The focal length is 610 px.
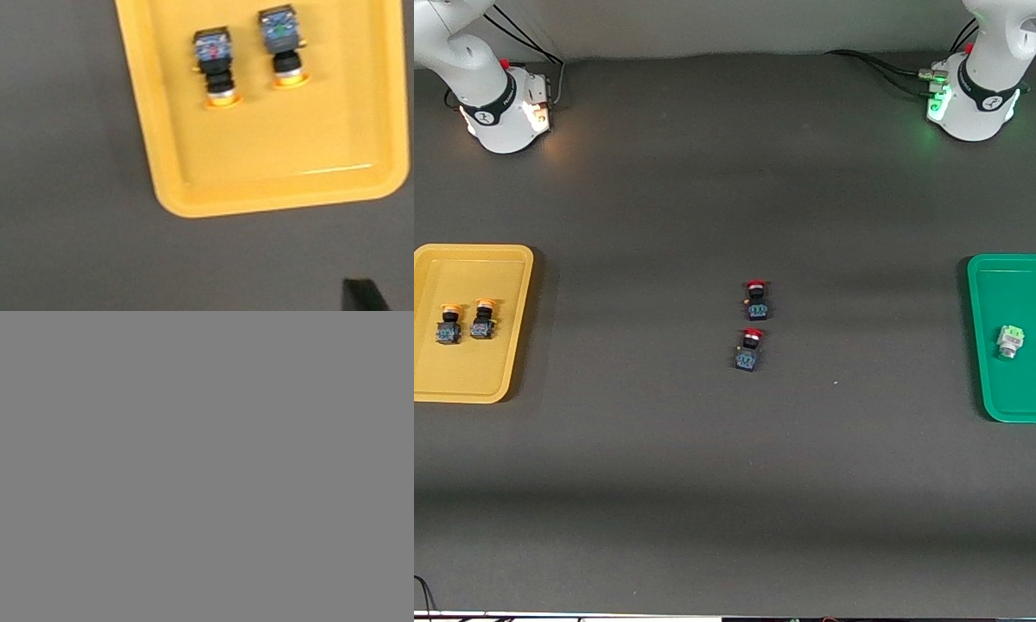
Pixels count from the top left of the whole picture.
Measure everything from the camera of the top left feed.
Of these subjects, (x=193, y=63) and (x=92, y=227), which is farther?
(x=92, y=227)

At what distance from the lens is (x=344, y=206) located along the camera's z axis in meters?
0.69

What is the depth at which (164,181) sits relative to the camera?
658mm

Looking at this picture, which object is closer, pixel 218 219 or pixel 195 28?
pixel 195 28

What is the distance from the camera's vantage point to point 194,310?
0.76m

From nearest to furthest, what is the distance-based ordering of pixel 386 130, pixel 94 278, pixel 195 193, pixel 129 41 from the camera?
pixel 129 41
pixel 386 130
pixel 195 193
pixel 94 278

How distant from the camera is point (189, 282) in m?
0.74

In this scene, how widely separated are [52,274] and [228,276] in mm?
214

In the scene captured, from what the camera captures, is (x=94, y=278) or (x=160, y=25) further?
(x=94, y=278)

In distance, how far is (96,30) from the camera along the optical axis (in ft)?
2.00

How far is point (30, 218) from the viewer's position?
0.71m

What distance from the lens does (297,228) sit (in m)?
0.70

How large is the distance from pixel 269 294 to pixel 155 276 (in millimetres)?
138

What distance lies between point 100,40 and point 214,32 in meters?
0.12

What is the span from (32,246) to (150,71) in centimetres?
27.7

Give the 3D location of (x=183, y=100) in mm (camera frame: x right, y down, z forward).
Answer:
(-25, -59, 637)

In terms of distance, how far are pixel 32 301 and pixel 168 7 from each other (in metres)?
0.41

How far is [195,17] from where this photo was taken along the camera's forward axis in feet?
1.96

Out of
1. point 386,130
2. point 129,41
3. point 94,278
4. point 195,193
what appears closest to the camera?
point 129,41

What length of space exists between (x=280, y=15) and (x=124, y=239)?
325 millimetres

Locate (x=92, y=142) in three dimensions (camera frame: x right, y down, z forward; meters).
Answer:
(-0.126, -0.015, 0.668)

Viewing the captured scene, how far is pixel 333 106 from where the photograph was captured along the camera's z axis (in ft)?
2.08

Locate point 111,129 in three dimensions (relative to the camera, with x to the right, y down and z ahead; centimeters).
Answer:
(-10.4, -3.0, 65.9)
